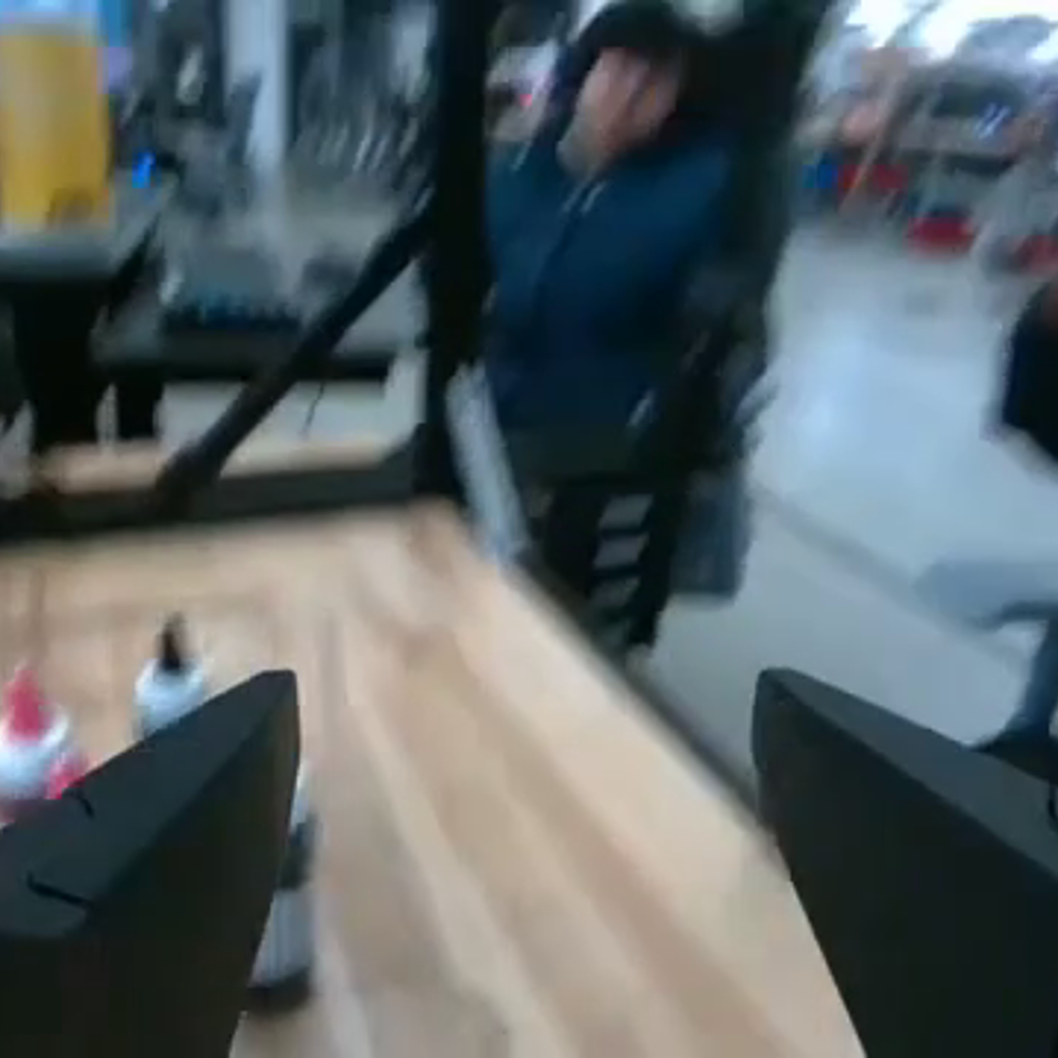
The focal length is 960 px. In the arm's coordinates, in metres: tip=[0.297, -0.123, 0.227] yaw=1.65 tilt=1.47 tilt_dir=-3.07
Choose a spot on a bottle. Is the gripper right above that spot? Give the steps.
Bottle: at (30, 739)
Going straight down, the gripper lands: below the image
Gap right in the image ≈ -0.149 m
Gap up in the image ≈ 0.176 m
Image right, in the arm's axes = (cos(yaw), sin(yaw)) = (cos(1.65), sin(1.65)) = (-0.079, 0.997)
Image up, in the arm's axes = (-sin(yaw), cos(yaw)) = (-0.997, -0.079)
Move = gap right · image right + gap up · image up = -0.149 · (-0.079, 0.997) + 0.176 · (-0.997, -0.079) = (-0.164, -0.162) m
Goal = tip + move = (0.297, -0.123) + (-0.164, -0.162) = (0.133, -0.285) m
Distance to move = √((-0.164)² + (-0.162)²) = 0.231 m
Lined up (within 0.02 m)? 0.231 ≥ 0.02, so no
